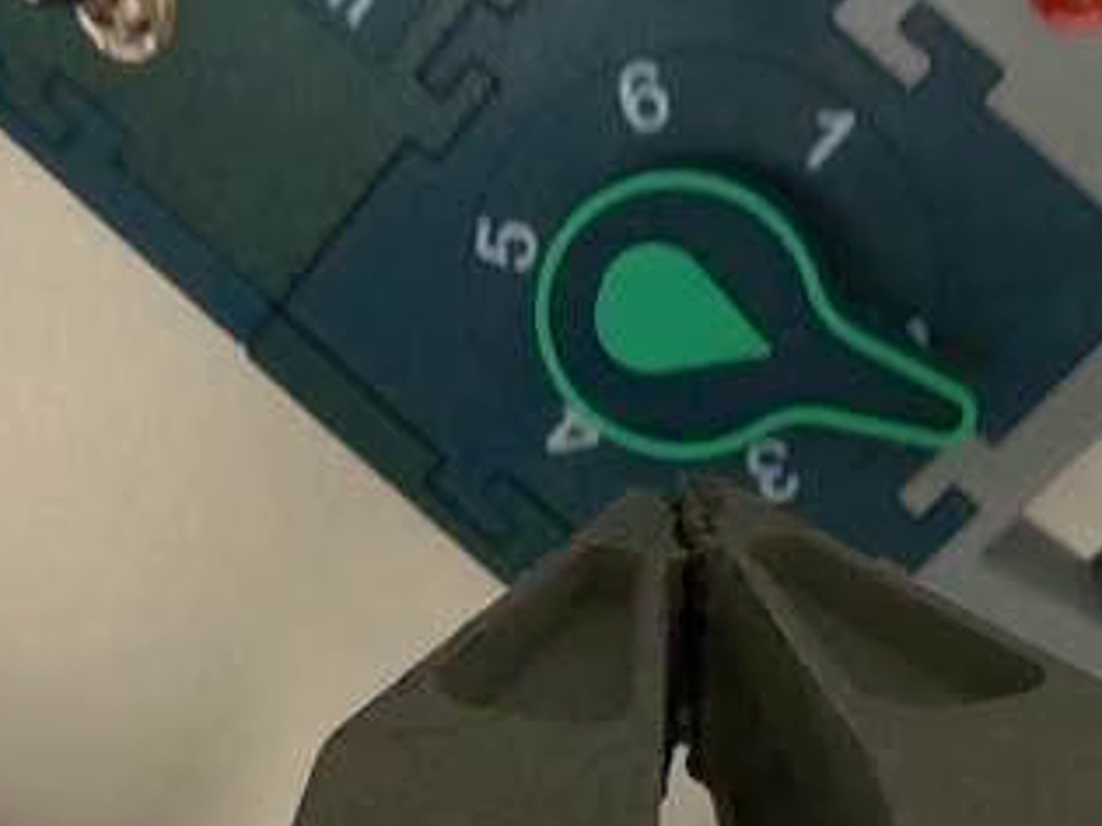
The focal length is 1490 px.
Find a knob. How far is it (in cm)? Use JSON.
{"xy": [673, 320], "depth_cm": 21.0}
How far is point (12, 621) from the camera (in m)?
0.38
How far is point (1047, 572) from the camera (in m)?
0.23
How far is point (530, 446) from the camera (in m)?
0.24
